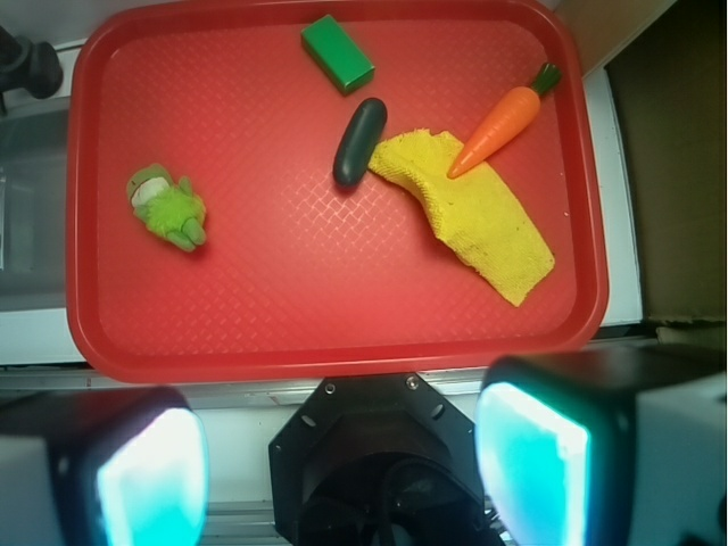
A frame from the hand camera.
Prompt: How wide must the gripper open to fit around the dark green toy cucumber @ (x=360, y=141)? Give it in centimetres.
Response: approximately 2.5 cm

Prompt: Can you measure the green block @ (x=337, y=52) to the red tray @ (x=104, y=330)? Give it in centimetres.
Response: approximately 28.6 cm

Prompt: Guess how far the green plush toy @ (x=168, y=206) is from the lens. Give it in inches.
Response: approximately 10.5 in

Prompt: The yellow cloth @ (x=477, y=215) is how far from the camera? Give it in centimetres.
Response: approximately 26.0 cm

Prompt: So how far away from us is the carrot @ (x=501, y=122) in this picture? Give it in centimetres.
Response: approximately 27.8 cm

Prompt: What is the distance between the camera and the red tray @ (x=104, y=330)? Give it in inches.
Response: approximately 11.3 in

